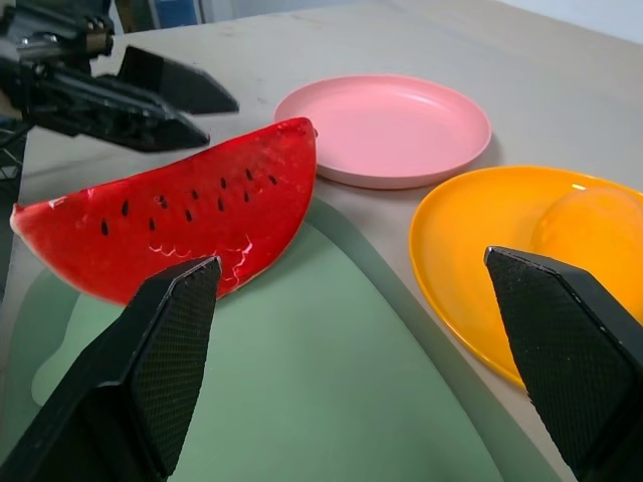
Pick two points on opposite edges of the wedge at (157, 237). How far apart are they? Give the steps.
Actual size ≈ 14.2 cm
Edges: (53, 271), (313, 189)
Size in the image = √((313 − 53)² + (271 − 189)²) = 273 px
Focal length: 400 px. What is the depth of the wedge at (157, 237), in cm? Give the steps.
Depth = focal length × actual size / size in the image = 400 × 14.2 / 273 = 20.8 cm
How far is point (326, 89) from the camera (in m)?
0.419
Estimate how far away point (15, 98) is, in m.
0.182
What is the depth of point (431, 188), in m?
0.303
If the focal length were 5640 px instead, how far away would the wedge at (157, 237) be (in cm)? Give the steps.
Depth = focal length × actual size / size in the image = 5640 × 14.2 / 273 = 293.4 cm
